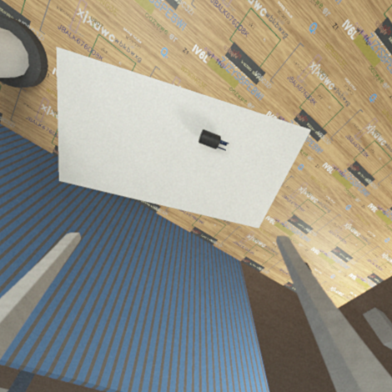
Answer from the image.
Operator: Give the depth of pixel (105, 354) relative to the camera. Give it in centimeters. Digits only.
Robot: 50.0
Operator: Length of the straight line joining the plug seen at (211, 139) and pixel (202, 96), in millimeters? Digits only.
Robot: 72
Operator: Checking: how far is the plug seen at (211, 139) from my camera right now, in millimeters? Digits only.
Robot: 357
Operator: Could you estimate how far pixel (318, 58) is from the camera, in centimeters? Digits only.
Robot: 31.5
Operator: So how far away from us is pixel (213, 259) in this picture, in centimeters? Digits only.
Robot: 101.5
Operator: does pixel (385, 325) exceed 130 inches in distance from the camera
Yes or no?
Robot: no
